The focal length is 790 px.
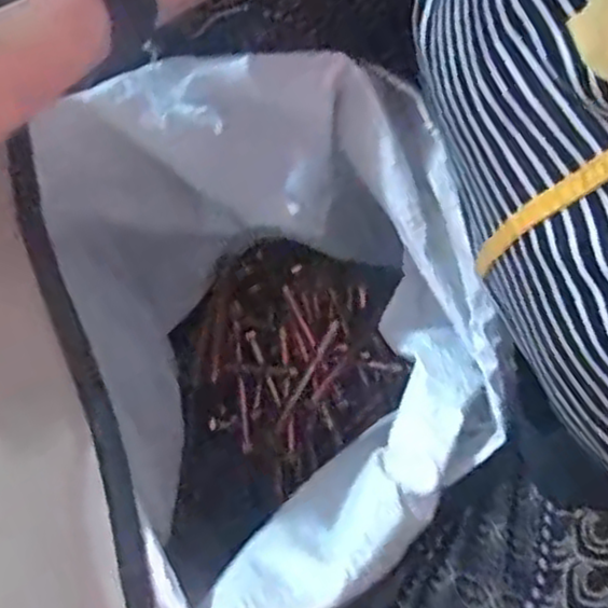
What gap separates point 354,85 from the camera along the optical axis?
42.2cm

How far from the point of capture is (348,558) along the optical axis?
13.52 inches

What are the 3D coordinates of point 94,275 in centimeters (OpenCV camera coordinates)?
(-13.0, -1.8, 49.3)

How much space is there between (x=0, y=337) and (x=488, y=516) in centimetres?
23.5

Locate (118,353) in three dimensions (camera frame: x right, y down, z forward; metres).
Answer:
(-0.119, 0.031, 0.514)

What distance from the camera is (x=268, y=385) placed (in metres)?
0.628

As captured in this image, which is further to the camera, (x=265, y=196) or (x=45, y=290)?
(x=265, y=196)

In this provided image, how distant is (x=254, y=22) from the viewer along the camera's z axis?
428 mm

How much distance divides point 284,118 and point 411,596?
0.260 meters

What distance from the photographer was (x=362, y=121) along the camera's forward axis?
0.438 metres

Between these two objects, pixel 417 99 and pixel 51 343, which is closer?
pixel 51 343

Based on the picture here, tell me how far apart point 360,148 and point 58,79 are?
183mm

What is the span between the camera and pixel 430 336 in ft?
1.419

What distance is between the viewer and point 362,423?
2.013 ft

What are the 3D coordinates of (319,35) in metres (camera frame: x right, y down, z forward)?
(0.009, -0.154, 0.443)

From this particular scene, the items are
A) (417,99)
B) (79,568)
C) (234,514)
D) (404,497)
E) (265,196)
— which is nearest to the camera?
(79,568)

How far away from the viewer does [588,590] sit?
34.5 cm

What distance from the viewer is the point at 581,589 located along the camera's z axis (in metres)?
0.346

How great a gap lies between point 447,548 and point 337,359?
264 mm

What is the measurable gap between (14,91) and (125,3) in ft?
0.214

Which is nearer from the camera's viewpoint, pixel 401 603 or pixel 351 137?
pixel 401 603

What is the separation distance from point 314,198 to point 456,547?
0.220m

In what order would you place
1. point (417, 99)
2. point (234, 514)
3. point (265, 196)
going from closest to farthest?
point (417, 99)
point (265, 196)
point (234, 514)
